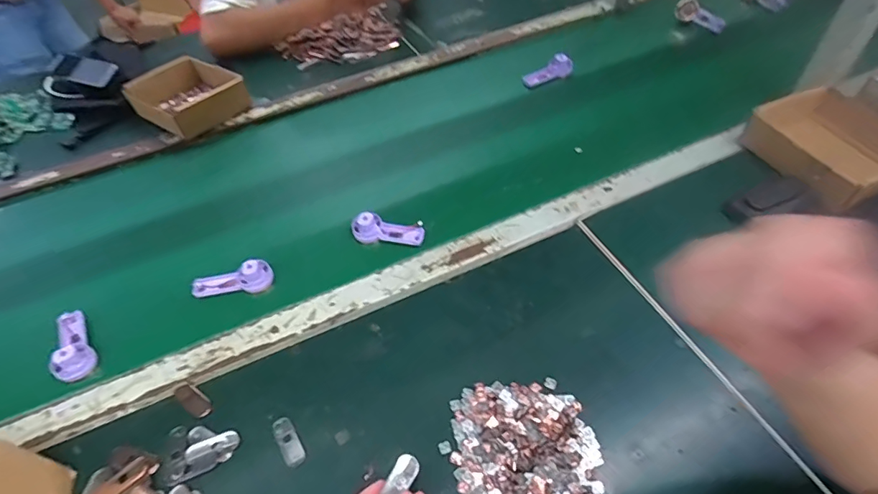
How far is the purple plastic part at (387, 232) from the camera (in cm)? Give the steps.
Opposite edges: (350, 227), (425, 230)
Actual span ≈ 9.9 cm
Span in the image = √((425 - 350)² + (230 - 227)²) = 75 px
Focal length ≈ 470 px
Distance = focal length × actual span / span in the image = 470 × 9.9 / 75 = 62.0 cm
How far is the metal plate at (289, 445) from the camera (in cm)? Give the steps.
Opposite edges: (279, 418), (298, 465)
Actual span ≈ 5.0 cm
Span in the image = √((298 - 279)² + (465 - 418)²) = 51 px
Distance = focal length × actual span / span in the image = 470 × 5.0 / 51 = 46.1 cm
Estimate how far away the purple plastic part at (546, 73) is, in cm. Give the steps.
Opposite edges: (526, 88), (569, 57)
Actual span ≈ 9.7 cm
Span in the image = √((569 - 526)² + (88 - 57)²) = 53 px
Distance = focal length × actual span / span in the image = 470 × 9.7 / 53 = 86.0 cm
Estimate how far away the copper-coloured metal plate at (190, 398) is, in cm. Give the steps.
Opposite edges: (179, 386), (208, 415)
Actual span ≈ 4.3 cm
Span in the image = √((208 - 179)² + (415 - 386)²) = 41 px
Distance = focal length × actual span / span in the image = 470 × 4.3 / 41 = 49.3 cm
